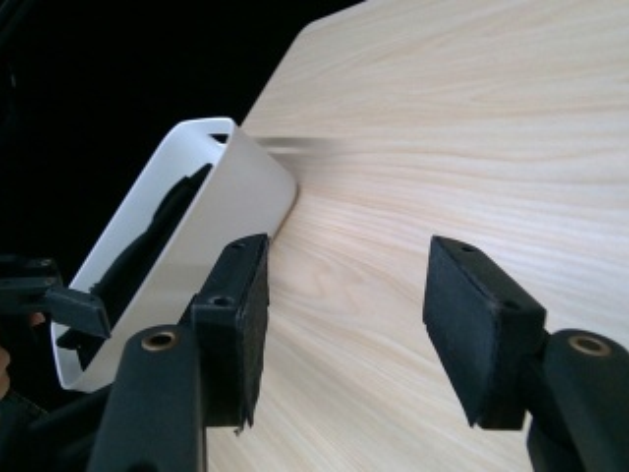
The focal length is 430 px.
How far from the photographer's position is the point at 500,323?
7.1 centimetres

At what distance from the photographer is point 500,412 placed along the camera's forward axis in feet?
0.25

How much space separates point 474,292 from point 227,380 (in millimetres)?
47

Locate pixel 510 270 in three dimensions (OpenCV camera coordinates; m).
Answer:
(0.109, 0.019, 0.240)

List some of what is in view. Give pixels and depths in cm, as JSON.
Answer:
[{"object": "grained table", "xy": [527, 148], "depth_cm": 27.1}, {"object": "bin", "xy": [227, 209], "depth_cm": 37.3}]

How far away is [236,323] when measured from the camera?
70 mm

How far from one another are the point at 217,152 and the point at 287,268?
211mm

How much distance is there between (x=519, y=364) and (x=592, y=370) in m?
0.01

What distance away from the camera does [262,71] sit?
119.3 cm

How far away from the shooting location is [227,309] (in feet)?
0.23

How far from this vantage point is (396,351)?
265mm

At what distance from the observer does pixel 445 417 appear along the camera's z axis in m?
0.23

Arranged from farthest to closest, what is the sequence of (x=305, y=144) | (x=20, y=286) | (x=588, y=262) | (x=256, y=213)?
1. (x=305, y=144)
2. (x=256, y=213)
3. (x=20, y=286)
4. (x=588, y=262)

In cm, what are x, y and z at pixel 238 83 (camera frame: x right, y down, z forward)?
(-20.8, -41.8, 116.6)

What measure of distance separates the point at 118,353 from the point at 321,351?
0.17 metres

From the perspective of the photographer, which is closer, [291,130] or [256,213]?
[256,213]

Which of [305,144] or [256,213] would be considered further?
[305,144]

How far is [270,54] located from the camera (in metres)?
1.19
